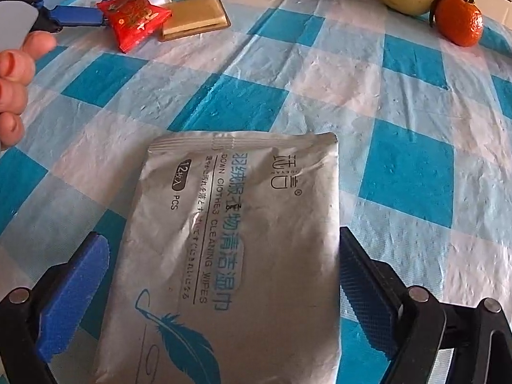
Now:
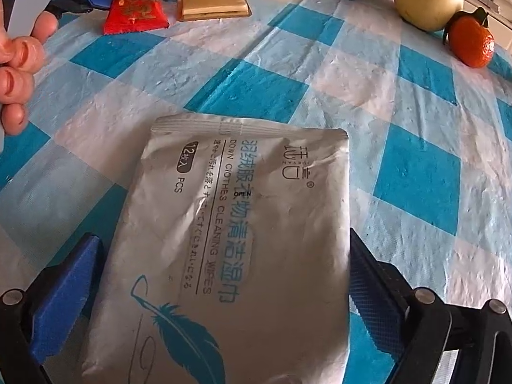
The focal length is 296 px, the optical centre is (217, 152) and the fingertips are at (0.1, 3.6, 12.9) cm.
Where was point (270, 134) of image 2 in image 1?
[261, 145]
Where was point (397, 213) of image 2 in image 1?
[384, 212]
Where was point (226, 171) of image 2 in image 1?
[218, 186]
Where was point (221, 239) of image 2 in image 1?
[214, 251]
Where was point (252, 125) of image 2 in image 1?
[243, 137]
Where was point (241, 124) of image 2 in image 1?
[233, 137]
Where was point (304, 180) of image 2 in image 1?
[292, 188]
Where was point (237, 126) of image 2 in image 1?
[229, 140]
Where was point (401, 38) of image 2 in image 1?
[385, 28]
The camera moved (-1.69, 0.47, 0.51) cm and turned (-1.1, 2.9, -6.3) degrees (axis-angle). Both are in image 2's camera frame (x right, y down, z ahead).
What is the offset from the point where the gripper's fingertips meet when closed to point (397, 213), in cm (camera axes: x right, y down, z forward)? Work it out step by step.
Match in image 1: (384, 212)
Lens distortion: too large to triangulate
Depth by eye ≈ 12.1 cm
Right of the camera ≈ 8.6 cm
Down from the camera ≈ 2.9 cm
Offset = (right, down, depth) − fingertips = (8.6, 2.9, 12.1) − (0.1, 3.6, 12.9) = (8.5, -0.7, -0.8) cm
Between the fingers? no
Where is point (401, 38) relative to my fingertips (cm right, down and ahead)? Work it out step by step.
Match in image 1: (385, 28)
Lens distortion: too large to triangulate
Depth by eye ≈ 21.9 cm
Right of the camera ≈ 16.9 cm
Down from the camera ≈ -10.4 cm
Offset = (right, down, depth) − fingertips = (16.9, -10.4, 21.9) − (0.1, 3.6, 12.9) = (16.8, -14.0, 9.0) cm
Between the fingers? no
